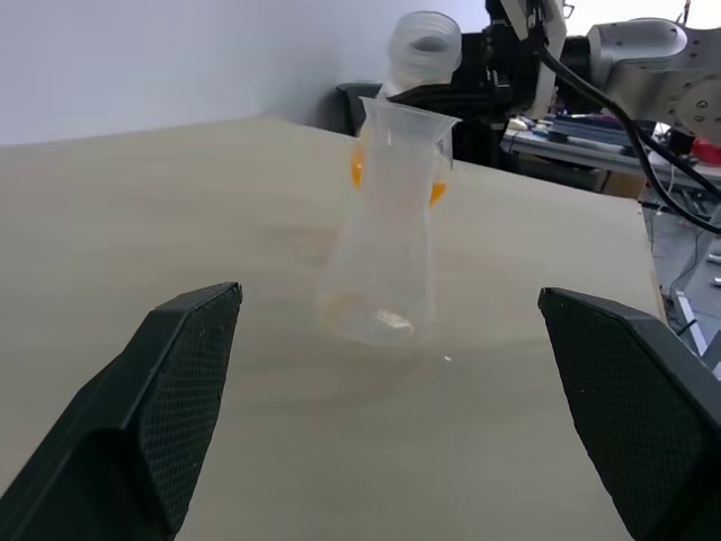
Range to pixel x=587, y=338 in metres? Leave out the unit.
0.083
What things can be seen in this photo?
In view are two dark gripper jaws, a translucent flask-shaped container, a clear container with an open top, some orange pieces behind the flask, a robot arm with a black cable, a pale tabletop and a cluttered background.
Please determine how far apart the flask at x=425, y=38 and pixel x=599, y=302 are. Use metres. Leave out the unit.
0.240
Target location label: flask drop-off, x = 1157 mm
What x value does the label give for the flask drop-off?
1157 mm
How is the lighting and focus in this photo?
The photo is well lit but a little soft, with a very bright patch at the top right.
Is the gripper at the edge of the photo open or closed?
The gripper is open, with its two dark jaws spread wide apart.
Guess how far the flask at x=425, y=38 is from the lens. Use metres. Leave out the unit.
0.274
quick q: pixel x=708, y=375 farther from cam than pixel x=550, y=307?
no
